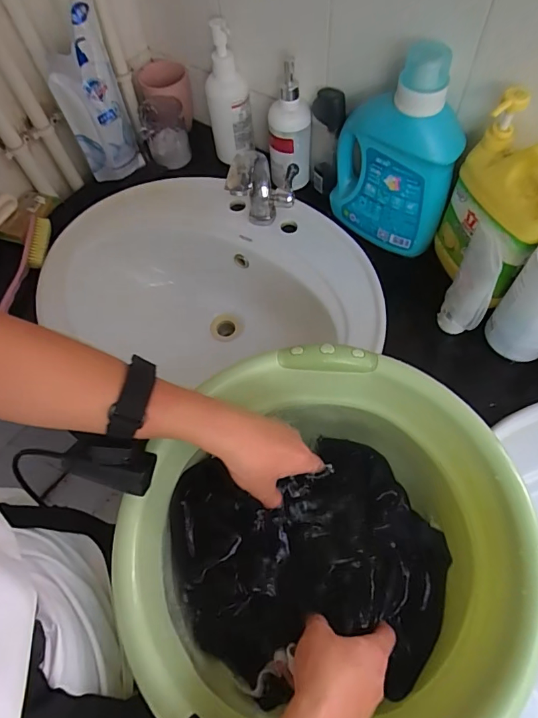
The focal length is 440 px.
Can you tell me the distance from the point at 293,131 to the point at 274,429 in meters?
0.52

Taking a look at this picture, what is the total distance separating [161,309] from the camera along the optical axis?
0.81 metres

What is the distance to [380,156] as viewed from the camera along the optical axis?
59.0 cm

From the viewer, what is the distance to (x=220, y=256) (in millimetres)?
756

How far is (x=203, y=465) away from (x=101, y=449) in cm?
14.1

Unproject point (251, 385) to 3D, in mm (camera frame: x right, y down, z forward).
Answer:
(-19, 29, 482)

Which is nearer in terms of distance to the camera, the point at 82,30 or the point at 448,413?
the point at 448,413

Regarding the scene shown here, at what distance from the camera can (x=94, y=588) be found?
0.42 meters

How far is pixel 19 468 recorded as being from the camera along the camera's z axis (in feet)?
1.48

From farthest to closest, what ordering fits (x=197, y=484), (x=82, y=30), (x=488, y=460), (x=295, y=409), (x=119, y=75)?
(x=119, y=75)
(x=82, y=30)
(x=295, y=409)
(x=197, y=484)
(x=488, y=460)

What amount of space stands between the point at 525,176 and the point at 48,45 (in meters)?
0.69

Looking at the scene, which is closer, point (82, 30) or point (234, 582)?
point (234, 582)

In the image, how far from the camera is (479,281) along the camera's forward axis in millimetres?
523

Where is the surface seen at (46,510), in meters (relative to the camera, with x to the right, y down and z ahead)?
(-0.225, 0.154, 0.455)

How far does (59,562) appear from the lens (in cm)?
40.4

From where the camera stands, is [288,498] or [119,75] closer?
[288,498]

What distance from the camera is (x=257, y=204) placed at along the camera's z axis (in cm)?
71.3

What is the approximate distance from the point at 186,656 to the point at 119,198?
66.9cm

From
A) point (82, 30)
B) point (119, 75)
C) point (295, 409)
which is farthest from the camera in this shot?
point (119, 75)

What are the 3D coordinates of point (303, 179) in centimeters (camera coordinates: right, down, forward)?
(6.1, -31.9, 78.7)

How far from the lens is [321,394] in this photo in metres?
0.50

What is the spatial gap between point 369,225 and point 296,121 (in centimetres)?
19.9

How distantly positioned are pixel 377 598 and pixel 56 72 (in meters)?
0.79
